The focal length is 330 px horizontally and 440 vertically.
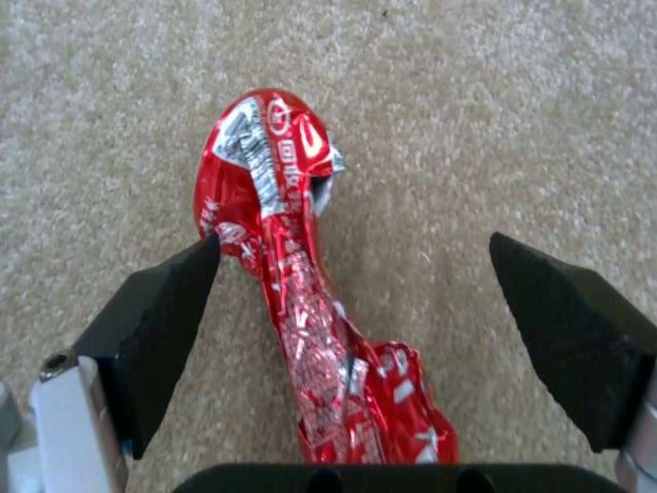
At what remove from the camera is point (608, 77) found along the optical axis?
198 millimetres

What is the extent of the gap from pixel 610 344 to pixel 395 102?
14.5 cm

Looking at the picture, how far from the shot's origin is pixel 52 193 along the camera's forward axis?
0.587 feet

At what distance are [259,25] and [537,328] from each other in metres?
0.198

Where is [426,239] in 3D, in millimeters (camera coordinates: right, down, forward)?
(49, -3, 169)

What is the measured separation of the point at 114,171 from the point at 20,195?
5.0cm

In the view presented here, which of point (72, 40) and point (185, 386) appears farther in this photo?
point (72, 40)

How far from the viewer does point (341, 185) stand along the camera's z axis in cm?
17.8

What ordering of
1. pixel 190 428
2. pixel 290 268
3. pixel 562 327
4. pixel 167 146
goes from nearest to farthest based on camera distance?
pixel 562 327
pixel 290 268
pixel 190 428
pixel 167 146

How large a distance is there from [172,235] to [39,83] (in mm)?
120

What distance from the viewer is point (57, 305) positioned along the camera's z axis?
162mm

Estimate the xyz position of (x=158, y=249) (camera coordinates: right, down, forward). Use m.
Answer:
(-0.087, 0.001, 0.169)

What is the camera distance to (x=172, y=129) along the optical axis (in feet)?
0.622

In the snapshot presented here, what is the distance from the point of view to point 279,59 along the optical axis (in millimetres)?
203

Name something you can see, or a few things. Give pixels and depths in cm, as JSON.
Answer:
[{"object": "crumpled red wrapper", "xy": [274, 205], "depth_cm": 12.3}]

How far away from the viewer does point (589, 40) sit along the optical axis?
206mm

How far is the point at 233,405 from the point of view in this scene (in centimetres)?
14.9

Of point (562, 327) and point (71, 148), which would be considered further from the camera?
point (71, 148)
